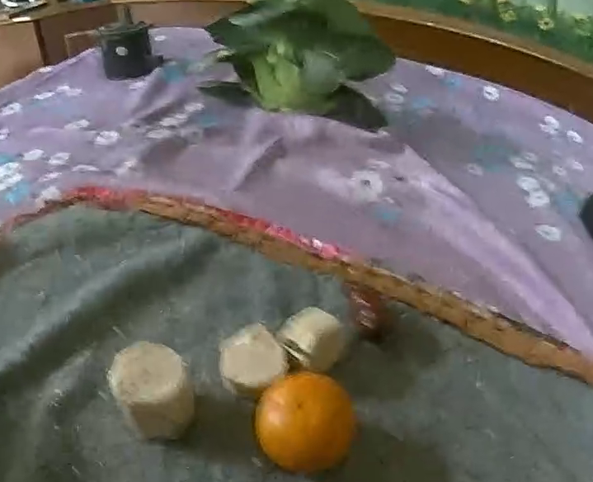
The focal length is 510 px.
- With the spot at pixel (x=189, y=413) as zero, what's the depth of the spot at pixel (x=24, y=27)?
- The distance from the camera to the spot at pixel (x=24, y=27) exceeds that to the spot at pixel (x=189, y=413) by 117.4 centimeters.
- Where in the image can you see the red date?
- (x=369, y=316)
